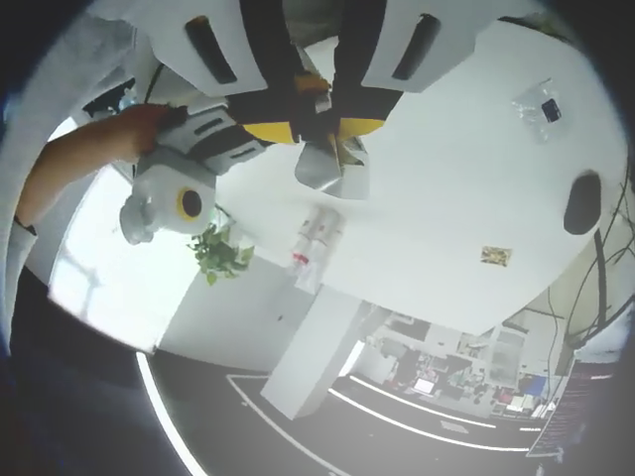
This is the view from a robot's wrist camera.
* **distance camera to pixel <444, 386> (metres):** 3.30
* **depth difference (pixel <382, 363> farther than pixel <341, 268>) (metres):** 3.83
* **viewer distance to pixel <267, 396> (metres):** 2.56
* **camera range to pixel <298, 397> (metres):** 2.40
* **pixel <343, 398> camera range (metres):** 3.72
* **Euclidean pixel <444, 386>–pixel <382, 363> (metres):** 1.87
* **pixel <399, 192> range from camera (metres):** 0.32
